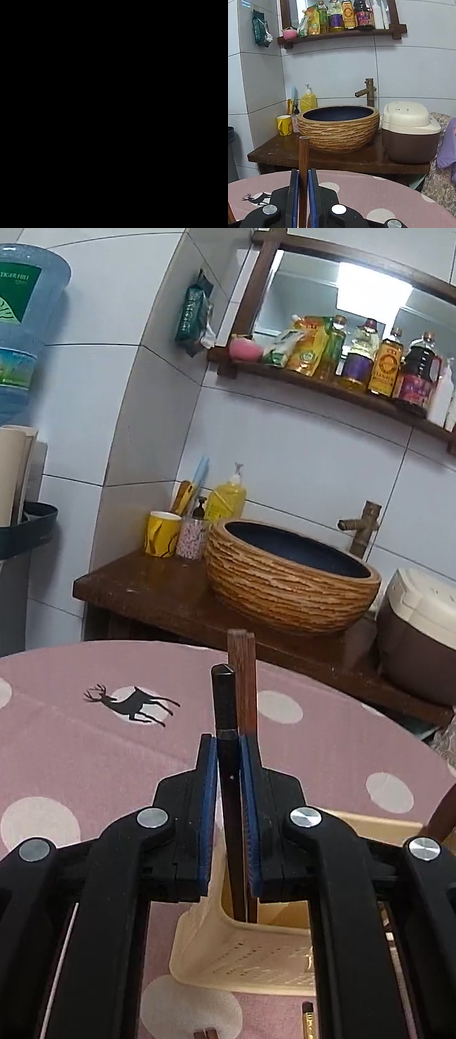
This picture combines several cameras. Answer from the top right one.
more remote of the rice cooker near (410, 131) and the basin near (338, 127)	The basin.
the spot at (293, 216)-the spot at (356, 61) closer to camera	The spot at (293, 216).
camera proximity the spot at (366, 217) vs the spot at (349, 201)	The spot at (366, 217).
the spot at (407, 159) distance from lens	606mm.
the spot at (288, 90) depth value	1135mm.
